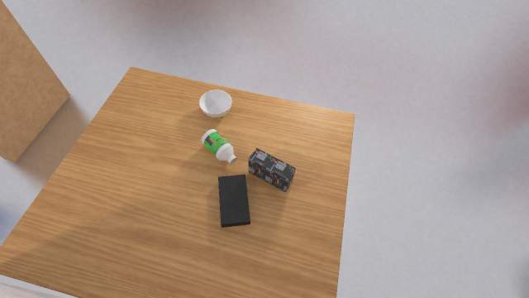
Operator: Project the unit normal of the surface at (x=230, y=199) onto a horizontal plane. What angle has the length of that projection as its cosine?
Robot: around 90 degrees
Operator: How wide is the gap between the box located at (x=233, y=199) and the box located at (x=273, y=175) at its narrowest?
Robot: around 0.025 m
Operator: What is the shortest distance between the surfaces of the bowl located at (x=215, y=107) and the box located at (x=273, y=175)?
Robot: around 0.215 m
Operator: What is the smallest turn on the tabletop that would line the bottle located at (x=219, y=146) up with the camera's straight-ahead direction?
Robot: around 47 degrees
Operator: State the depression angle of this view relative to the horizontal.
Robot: around 57 degrees
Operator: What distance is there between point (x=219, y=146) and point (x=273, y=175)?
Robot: around 0.211 m
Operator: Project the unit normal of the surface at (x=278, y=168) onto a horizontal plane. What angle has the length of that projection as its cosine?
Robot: around 89 degrees
